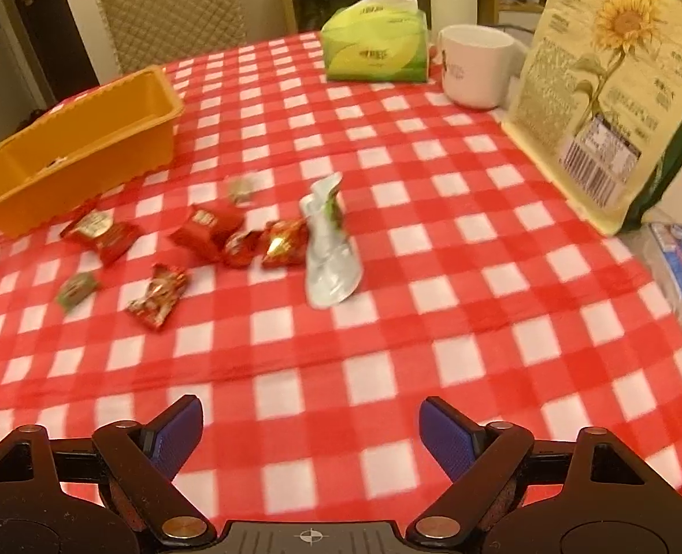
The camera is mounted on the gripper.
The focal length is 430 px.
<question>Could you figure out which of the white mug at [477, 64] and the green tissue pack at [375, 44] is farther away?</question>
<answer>green tissue pack</answer>
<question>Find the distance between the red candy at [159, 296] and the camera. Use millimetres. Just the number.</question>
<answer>294</answer>
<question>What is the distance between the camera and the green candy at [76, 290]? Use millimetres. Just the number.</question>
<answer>311</answer>
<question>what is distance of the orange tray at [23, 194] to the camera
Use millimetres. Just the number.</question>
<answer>351</answer>
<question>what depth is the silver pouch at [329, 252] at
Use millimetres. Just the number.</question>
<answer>299</answer>
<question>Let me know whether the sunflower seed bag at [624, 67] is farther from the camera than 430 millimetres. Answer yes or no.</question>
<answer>No</answer>
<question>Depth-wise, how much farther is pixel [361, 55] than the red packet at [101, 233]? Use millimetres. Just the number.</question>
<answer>156</answer>
